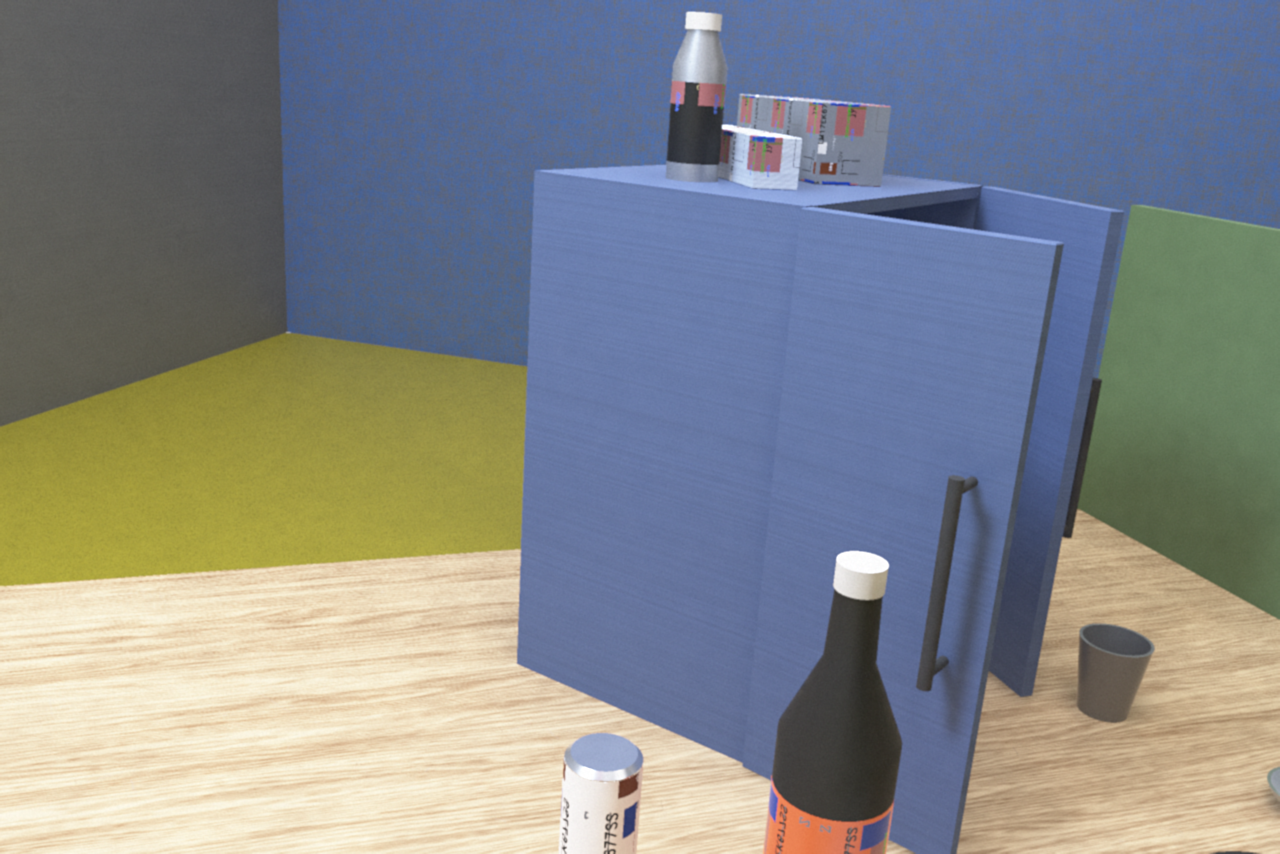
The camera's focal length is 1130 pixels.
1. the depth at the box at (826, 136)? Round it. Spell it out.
forty inches
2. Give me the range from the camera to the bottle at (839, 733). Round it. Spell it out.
twenty-six inches
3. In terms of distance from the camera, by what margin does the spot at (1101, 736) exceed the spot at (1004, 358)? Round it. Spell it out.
twelve inches
